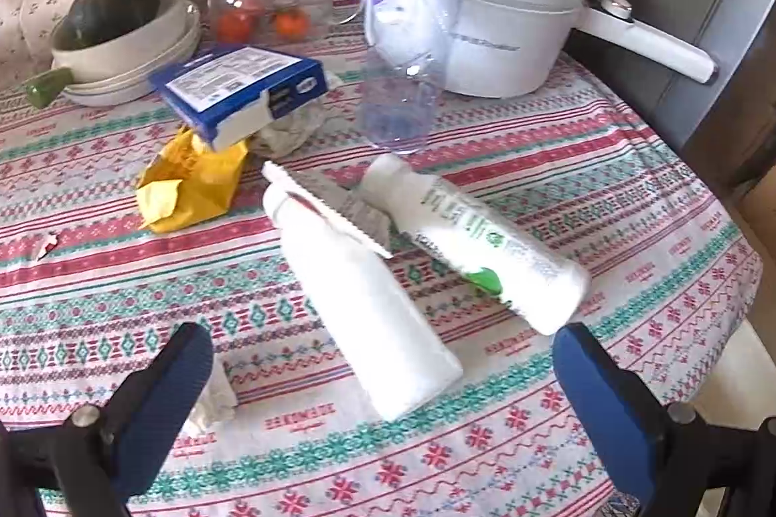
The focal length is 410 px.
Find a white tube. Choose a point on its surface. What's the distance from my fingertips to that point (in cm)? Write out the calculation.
Where the fingertips would meet: at (380, 319), depth ≈ 13.1 cm
White tube: at (390, 345), depth ≈ 20.2 cm
Forward = object depth - fingertip depth = 20.2 - 13.1 = 7.1 cm
Right of the fingertips ≈ 0.5 cm
Down from the fingertips ≈ 3.3 cm
Total distance = √(forward² + right² + down²) = √(7.1² + 0.5² + 3.3²) = 7.8 cm
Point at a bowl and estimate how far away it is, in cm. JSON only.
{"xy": [122, 55], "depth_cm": 29.0}
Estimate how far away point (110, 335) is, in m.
0.215
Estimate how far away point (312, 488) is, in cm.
18.5
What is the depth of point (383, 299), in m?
0.217
